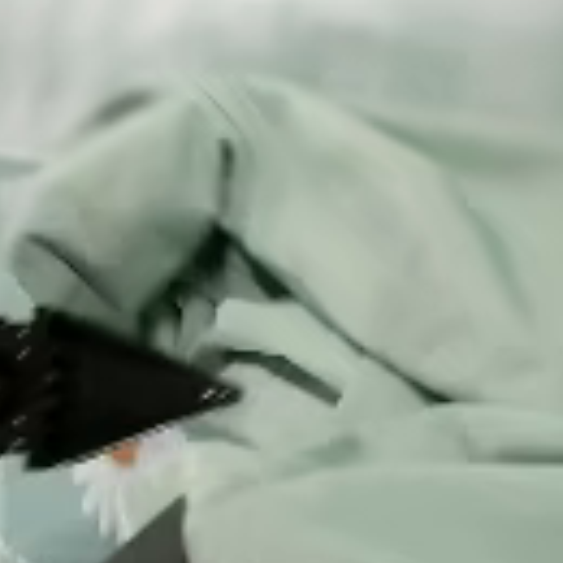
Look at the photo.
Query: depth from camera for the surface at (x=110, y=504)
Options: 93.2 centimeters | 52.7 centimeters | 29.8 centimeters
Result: 52.7 centimeters
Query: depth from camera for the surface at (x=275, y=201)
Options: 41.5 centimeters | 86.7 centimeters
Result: 41.5 centimeters
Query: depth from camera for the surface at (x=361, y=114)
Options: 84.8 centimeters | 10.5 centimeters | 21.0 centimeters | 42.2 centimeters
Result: 42.2 centimeters
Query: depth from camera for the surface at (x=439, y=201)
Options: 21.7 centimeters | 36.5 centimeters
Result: 36.5 centimeters
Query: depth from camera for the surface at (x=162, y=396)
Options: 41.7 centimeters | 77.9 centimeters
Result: 41.7 centimeters
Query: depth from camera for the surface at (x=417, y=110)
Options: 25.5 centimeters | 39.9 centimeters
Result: 39.9 centimeters
